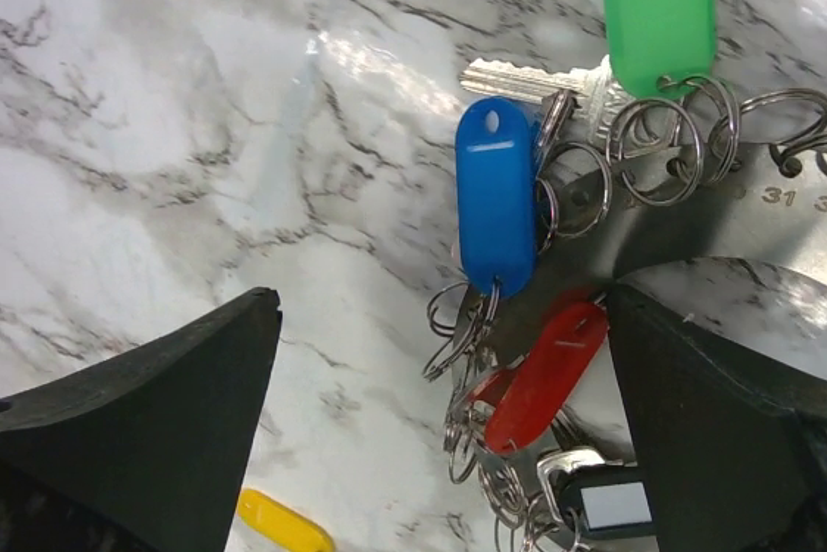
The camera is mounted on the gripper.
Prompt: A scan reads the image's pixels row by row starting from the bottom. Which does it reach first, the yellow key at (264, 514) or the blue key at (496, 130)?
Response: the yellow key

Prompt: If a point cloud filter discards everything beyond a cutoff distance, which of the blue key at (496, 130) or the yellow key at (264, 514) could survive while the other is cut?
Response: the blue key

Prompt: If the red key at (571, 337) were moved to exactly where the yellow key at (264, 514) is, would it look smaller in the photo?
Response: yes

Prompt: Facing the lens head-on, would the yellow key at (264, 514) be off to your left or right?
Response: right

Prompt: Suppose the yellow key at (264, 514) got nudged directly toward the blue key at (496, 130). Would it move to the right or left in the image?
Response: right

